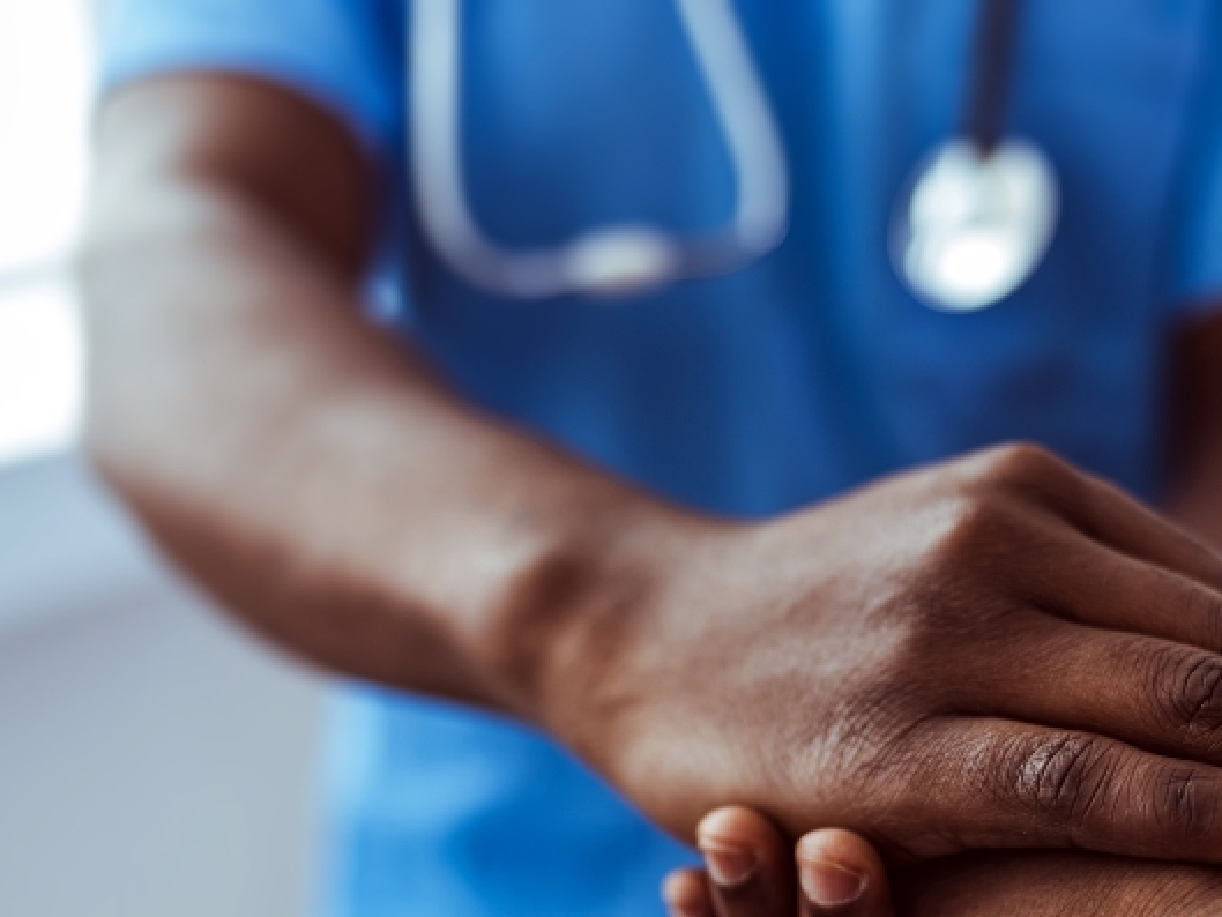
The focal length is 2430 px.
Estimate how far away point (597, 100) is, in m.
0.573
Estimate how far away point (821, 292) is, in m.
0.602
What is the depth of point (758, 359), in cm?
58.8
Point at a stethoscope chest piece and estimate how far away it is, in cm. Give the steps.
Position in the image: (973, 222)
Edge pixels: (913, 294), (1038, 148)
Size in pixels = √((1038 − 913)² + (294 − 148)²) = 192 px
Real size ≈ 4.5 cm
Depth = focal length × real size / size in pixels = 2430 × 4.5 / 192 = 57.0 cm
